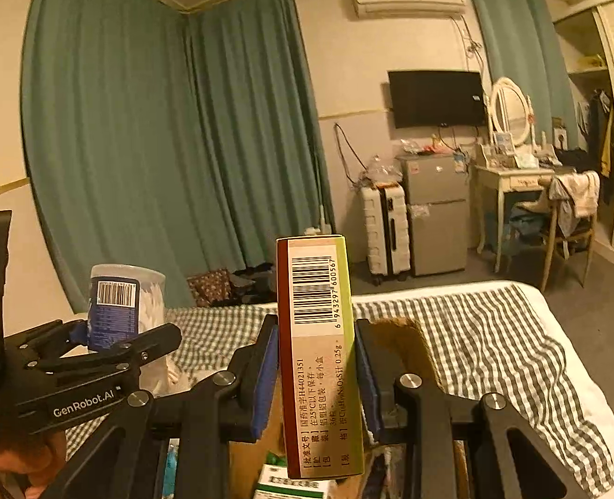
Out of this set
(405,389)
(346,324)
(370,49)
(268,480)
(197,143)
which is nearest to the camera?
(405,389)

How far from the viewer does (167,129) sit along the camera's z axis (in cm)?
166.5

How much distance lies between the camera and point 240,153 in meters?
2.183

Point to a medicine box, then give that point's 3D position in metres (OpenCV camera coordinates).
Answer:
[317,357], at (0.004, 0.040, 0.101)

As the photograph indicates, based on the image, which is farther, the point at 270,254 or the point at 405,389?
the point at 270,254

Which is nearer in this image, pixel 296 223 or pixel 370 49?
pixel 370 49

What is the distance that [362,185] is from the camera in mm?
1903

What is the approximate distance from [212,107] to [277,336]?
7.835 ft

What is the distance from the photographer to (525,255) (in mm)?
1648

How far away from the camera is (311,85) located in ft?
6.191

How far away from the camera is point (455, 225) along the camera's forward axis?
171.6 cm

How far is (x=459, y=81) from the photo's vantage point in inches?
63.75

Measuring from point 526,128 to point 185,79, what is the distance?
267.3 centimetres

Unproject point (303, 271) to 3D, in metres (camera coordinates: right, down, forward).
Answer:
(-0.001, 0.009, 0.116)

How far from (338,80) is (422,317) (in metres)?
1.891

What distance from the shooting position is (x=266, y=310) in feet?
2.225

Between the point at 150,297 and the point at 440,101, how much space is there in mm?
2157

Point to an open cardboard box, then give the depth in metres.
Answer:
(410, 348), 0.380 metres

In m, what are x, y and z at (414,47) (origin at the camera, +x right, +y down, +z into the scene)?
(0.779, -1.489, 1.637)
